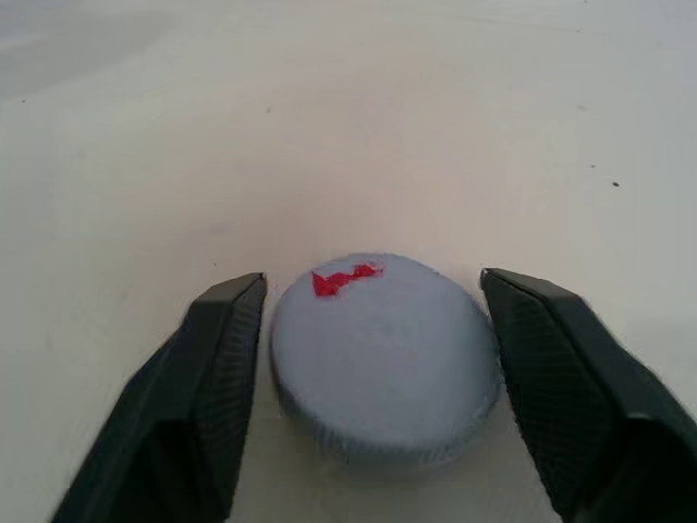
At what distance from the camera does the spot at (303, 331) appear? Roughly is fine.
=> roughly 0.09 metres
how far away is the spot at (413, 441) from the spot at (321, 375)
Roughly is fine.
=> roughly 0.02 metres
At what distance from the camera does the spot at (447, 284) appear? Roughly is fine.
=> roughly 0.10 metres
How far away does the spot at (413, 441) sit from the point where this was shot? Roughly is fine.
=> roughly 0.07 metres
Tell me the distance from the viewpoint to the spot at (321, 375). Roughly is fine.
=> roughly 0.08 metres
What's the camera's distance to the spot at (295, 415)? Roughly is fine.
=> roughly 0.08 metres
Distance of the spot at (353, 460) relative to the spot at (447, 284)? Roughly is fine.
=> roughly 0.04 metres
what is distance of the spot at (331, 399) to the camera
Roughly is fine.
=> roughly 0.08 metres
